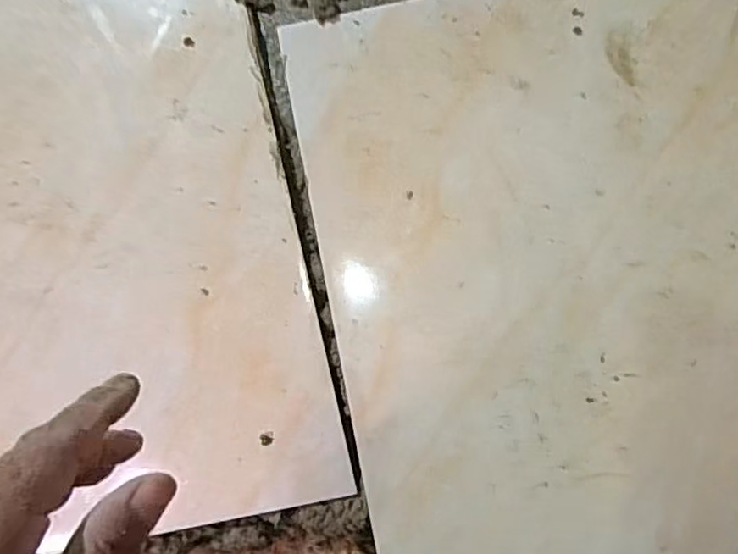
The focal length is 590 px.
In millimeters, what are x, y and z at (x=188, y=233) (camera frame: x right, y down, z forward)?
(-146, -33, 533)

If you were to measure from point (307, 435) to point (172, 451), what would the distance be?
0.12 metres

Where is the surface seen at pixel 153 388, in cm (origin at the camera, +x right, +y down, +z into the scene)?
(-17.6, 9.7, 52.2)

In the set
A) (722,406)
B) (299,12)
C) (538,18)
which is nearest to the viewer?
(722,406)

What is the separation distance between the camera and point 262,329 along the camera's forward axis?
0.51m

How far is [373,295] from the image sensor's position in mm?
491

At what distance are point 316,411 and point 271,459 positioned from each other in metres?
0.06

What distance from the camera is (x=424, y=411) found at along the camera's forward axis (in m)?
0.48

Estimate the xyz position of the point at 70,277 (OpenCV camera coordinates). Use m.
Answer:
(-0.246, 0.005, 0.551)

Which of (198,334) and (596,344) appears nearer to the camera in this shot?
(596,344)

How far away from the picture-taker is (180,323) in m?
0.53

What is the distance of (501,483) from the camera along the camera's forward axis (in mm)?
461

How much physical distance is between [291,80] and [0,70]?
24.8 centimetres

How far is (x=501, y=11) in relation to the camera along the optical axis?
0.49 metres

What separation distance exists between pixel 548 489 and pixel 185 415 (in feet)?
1.02

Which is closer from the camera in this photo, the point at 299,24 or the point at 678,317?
the point at 678,317

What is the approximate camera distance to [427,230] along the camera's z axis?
1.597 ft

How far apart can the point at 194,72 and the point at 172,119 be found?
4.3 cm

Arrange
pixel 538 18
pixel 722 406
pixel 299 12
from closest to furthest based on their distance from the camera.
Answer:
1. pixel 722 406
2. pixel 538 18
3. pixel 299 12

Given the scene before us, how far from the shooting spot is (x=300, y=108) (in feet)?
1.69

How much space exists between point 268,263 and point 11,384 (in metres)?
0.25

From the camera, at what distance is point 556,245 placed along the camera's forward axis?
464 mm
